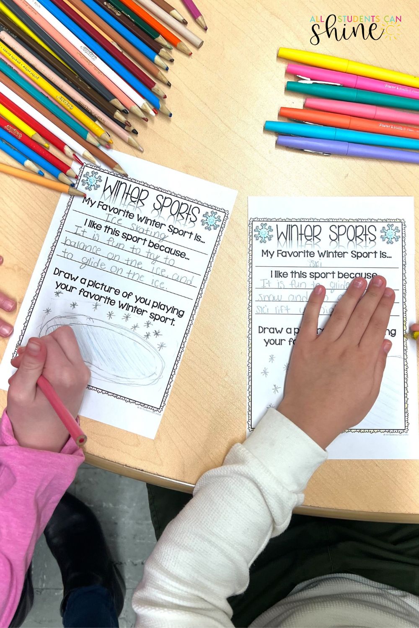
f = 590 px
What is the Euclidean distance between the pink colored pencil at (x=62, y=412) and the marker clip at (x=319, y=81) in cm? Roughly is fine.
roughly 34 centimetres
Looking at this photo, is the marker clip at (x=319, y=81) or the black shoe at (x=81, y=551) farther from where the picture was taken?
the black shoe
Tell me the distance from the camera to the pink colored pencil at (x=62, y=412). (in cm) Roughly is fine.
roughly 46 centimetres
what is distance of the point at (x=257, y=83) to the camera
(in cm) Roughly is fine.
roughly 51 centimetres
